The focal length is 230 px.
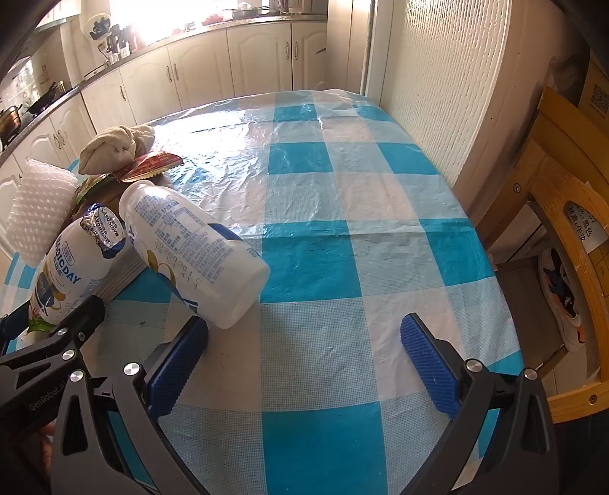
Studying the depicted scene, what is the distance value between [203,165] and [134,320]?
0.455ft

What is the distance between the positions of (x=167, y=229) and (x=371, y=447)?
0.136 m

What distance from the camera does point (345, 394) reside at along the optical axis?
0.294ft

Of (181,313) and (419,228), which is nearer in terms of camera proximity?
(181,313)

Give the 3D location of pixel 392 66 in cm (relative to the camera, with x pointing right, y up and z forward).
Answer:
(10.8, 23.2, 20.8)

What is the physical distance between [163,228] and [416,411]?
0.147 meters

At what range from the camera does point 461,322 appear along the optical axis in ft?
0.337

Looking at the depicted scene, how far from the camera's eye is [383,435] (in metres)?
0.077

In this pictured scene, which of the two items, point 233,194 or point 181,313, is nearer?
point 181,313

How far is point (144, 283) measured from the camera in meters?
0.123

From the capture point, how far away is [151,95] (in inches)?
43.25

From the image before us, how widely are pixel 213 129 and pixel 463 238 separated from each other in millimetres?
261

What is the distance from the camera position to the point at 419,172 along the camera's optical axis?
0.571 feet

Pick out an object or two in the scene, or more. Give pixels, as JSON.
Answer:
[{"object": "wooden chair", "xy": [563, 229]}]

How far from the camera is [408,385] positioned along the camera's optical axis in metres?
0.090

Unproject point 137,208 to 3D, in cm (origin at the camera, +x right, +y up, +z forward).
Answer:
(-9.0, 2.3, 10.0)

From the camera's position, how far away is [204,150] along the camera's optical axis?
0.196m

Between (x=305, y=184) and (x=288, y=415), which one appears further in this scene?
(x=305, y=184)
